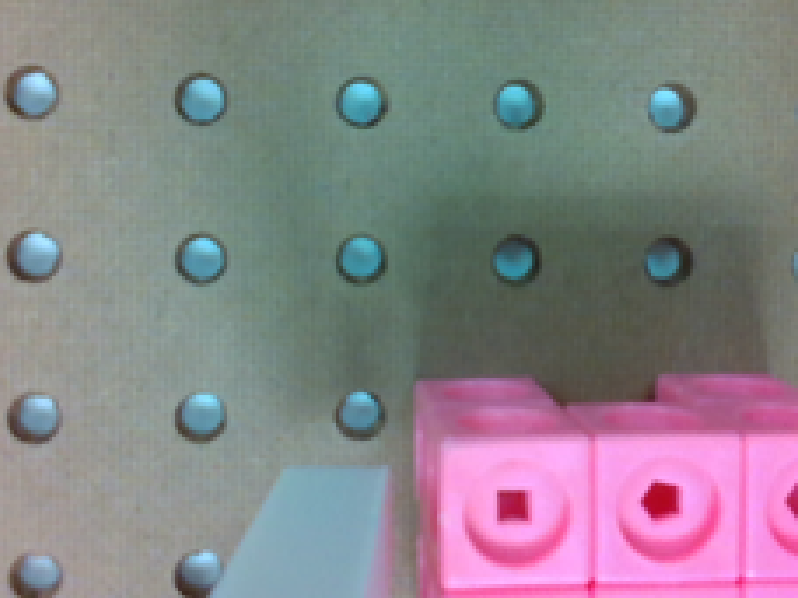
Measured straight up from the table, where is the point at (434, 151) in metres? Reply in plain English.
Its height is 0.000 meters.

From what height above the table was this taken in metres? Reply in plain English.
It's 0.174 meters up.

